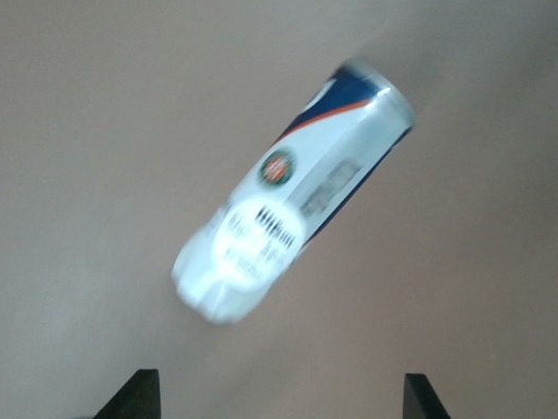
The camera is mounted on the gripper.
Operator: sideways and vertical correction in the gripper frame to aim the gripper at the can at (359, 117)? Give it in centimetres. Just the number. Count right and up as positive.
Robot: (4.5, 13.6)
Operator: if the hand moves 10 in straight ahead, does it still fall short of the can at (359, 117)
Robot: nope
